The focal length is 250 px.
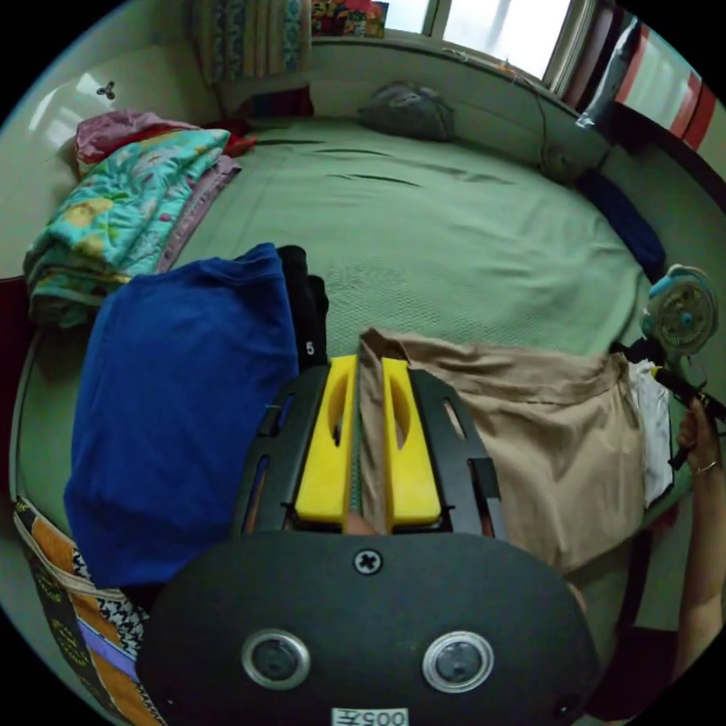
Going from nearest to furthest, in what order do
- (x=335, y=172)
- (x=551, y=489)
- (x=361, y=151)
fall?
(x=551, y=489) < (x=335, y=172) < (x=361, y=151)

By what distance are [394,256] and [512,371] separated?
31.7 cm

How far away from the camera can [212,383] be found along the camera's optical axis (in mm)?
221

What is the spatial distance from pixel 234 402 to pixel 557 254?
0.889 meters

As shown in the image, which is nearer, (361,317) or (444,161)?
(361,317)

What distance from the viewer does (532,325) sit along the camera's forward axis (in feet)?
1.465

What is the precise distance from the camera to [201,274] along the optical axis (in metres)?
0.249

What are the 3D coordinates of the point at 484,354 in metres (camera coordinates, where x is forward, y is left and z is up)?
(0.403, -0.211, 0.016)

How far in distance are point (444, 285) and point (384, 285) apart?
120 millimetres

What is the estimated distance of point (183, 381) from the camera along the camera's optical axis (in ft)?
0.690

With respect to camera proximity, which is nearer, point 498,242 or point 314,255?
point 314,255

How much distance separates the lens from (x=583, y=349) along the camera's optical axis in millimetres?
436

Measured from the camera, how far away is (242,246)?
1.585 feet

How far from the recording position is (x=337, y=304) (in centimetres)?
41.3

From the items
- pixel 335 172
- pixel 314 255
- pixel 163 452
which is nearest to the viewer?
pixel 163 452

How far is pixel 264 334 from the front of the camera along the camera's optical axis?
0.244 m

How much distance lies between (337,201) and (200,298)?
486 millimetres

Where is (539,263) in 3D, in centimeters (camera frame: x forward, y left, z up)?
(53.8, -47.2, 27.3)

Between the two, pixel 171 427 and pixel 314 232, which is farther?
pixel 314 232

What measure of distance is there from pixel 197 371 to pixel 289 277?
0.459 ft

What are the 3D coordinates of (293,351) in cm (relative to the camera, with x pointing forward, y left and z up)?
(24.8, 7.1, 1.3)

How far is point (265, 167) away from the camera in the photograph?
2.167 feet

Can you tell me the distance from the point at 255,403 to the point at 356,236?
423mm
